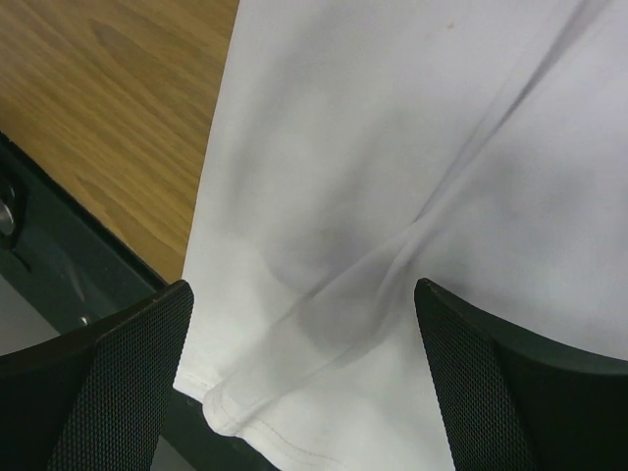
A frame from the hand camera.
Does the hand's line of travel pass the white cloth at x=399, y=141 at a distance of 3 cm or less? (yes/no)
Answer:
no
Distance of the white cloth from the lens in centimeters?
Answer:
Roughly 14.5 cm from the viewpoint.
